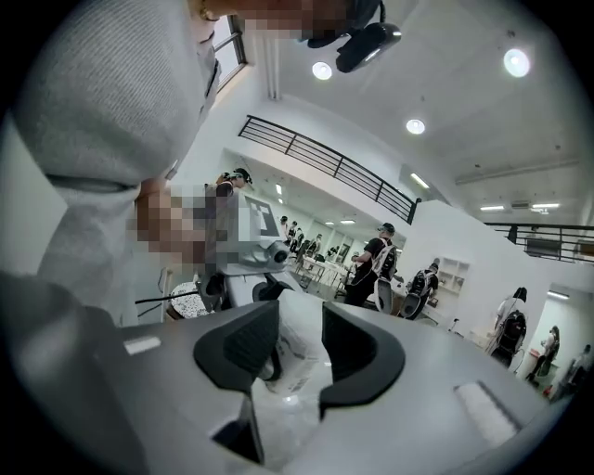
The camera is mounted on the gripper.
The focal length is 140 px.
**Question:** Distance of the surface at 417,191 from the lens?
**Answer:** 5.223 m

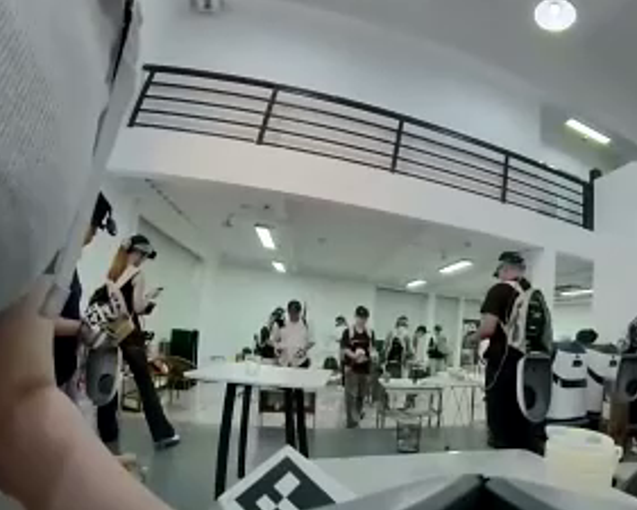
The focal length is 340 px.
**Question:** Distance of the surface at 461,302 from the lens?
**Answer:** 7.343 m

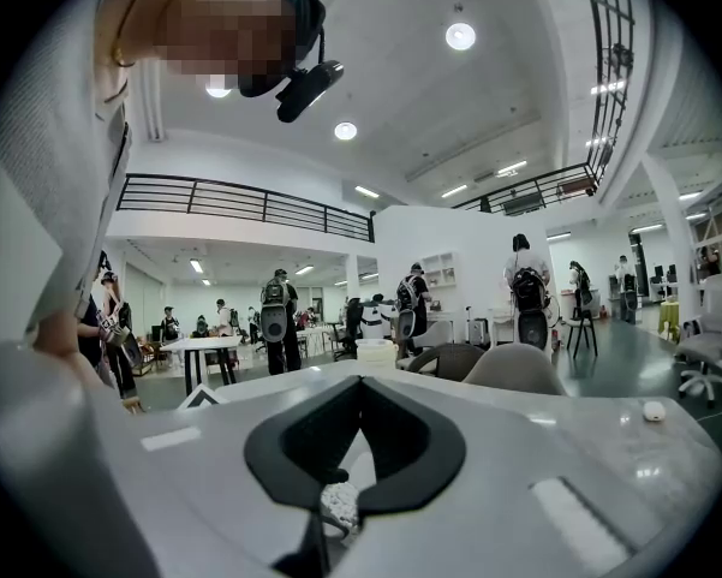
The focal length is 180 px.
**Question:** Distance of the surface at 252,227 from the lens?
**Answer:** 3.245 m

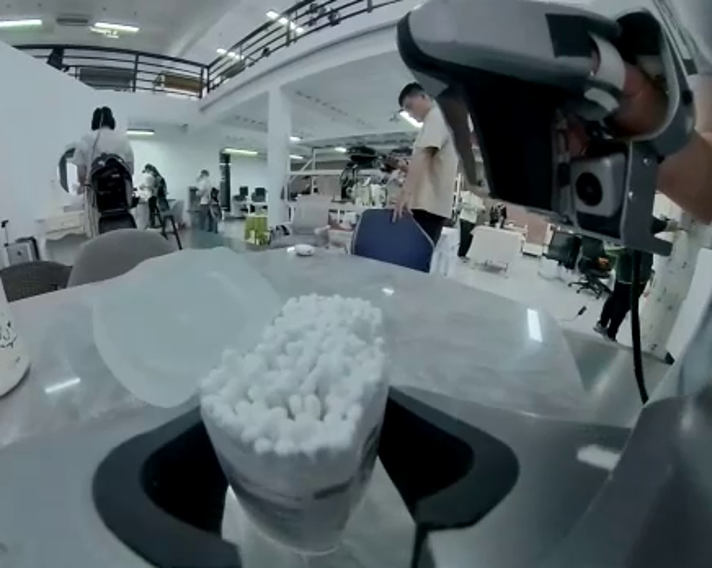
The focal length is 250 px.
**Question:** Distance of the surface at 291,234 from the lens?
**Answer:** 2.883 m

